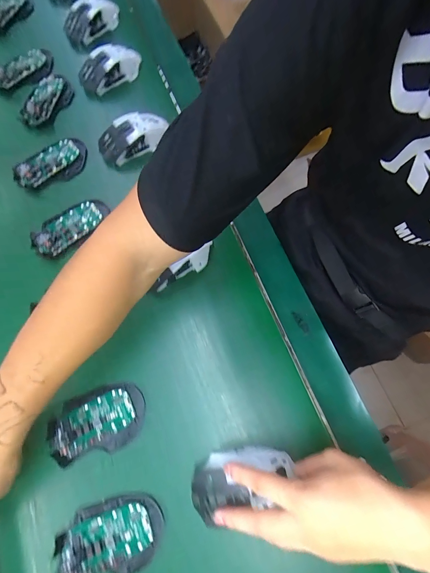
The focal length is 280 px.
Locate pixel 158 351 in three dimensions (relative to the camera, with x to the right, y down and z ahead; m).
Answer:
(-0.075, 0.087, 0.372)

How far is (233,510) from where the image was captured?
10.83 inches

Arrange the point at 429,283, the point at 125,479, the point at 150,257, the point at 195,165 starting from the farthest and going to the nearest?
the point at 125,479
the point at 429,283
the point at 150,257
the point at 195,165

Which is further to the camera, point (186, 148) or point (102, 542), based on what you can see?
point (102, 542)

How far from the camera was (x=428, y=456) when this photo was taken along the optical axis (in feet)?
2.792

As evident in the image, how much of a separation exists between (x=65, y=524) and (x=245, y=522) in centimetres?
21.3

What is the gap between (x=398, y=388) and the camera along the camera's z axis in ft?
3.458

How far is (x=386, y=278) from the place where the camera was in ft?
1.074

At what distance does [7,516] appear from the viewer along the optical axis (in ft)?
1.072

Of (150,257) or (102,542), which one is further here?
(102,542)

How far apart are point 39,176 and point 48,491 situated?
16.85 inches

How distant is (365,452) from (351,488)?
0.112 m

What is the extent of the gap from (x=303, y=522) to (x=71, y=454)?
0.258 metres

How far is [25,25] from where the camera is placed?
55.2 centimetres

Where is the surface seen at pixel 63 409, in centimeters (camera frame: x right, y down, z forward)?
(-18.6, 15.2, 34.4)

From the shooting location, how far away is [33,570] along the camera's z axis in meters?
0.313

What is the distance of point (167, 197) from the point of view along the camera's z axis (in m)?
0.217

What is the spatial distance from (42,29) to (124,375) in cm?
70.6

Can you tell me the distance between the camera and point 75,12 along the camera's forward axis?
494 millimetres

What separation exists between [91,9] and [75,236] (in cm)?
42.0

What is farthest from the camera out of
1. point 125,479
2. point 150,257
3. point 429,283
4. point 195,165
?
point 125,479

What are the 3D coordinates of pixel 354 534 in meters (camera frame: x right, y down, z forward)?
(0.113, 0.203, 0.229)
